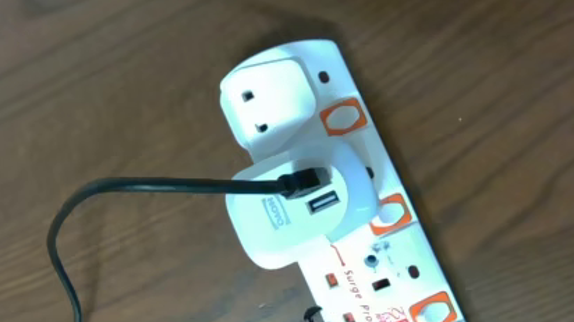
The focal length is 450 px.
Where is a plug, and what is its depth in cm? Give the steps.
Pixel: (289, 225)
Edge pixels: (235, 230), (366, 171)
Apparent size = sqrt((366 - 235)^2 + (230 - 171)^2) = 144 px
True size: about 6.6 cm
Distance = focal length * true size / apparent size = 450 * 6.6 / 144 = 20.6 cm
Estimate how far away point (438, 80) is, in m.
0.241
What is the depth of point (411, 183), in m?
0.247
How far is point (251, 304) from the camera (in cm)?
27.6
